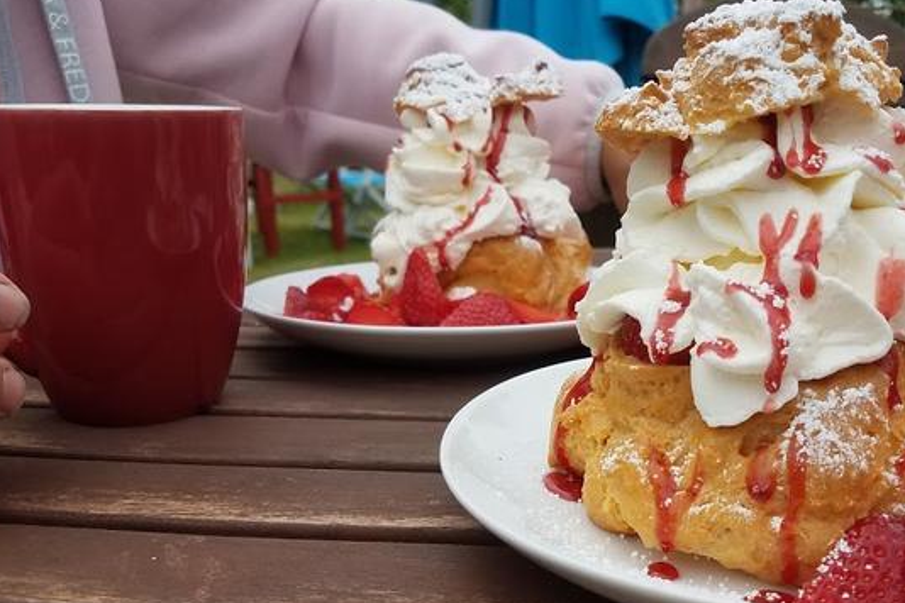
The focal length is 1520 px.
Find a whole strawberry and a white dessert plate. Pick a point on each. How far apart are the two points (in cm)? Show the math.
Whole strawberry: pixel (871, 573), depth ≈ 30.3 cm
White dessert plate: pixel (397, 336), depth ≈ 48.7 cm
Difference in the image plane ≈ 12.7 cm
Depth difference = 48.7 − 30.3 = 18.4 cm
Distance = √(difference in the image plane² + depth difference²) = √(12.7² + 18.4²) = 22.4 cm
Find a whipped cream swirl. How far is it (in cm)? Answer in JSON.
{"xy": [788, 258], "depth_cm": 35.0}
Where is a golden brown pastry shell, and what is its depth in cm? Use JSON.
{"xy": [727, 454], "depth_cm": 34.6}
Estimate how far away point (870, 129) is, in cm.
36.7
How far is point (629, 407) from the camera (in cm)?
36.5
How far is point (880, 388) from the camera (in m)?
0.349
